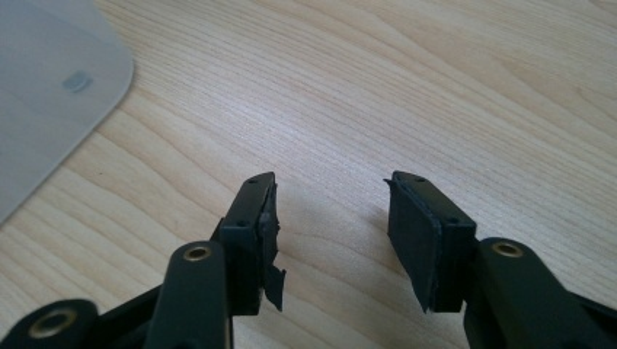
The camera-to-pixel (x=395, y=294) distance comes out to 10.4 cm.
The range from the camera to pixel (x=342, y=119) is 13.3 cm.
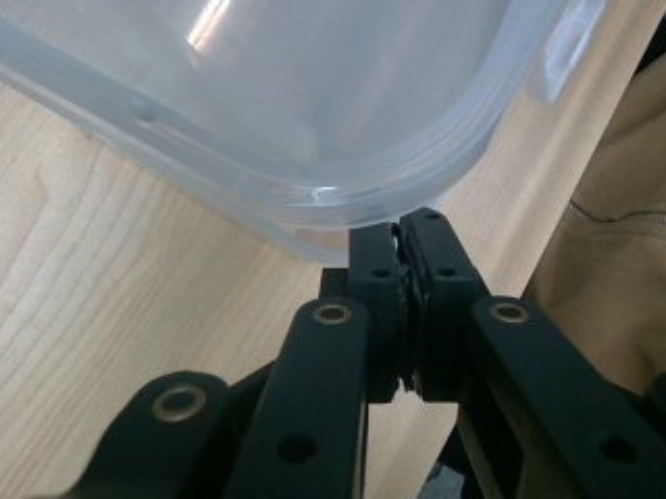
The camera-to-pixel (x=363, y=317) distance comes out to 7.6 cm.
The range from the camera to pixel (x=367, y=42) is 25.5 cm.
